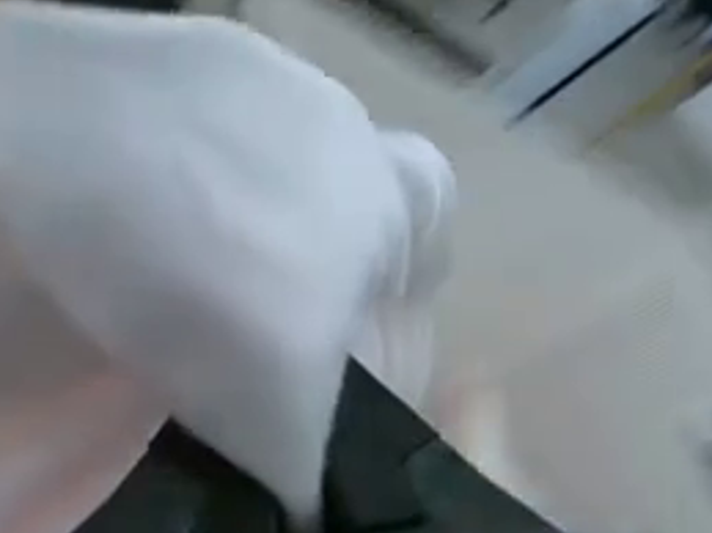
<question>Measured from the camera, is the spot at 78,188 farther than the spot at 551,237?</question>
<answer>No</answer>
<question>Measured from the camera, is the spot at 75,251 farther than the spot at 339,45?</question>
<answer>No</answer>
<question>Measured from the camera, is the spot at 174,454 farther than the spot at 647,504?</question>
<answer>No</answer>
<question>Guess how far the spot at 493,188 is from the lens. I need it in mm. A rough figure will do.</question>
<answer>522 mm</answer>
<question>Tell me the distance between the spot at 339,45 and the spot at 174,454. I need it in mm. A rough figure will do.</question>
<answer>357 mm</answer>
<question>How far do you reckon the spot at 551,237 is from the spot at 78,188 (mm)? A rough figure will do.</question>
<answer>502 mm</answer>
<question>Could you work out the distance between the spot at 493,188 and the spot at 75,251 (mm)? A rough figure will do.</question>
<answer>448 mm</answer>
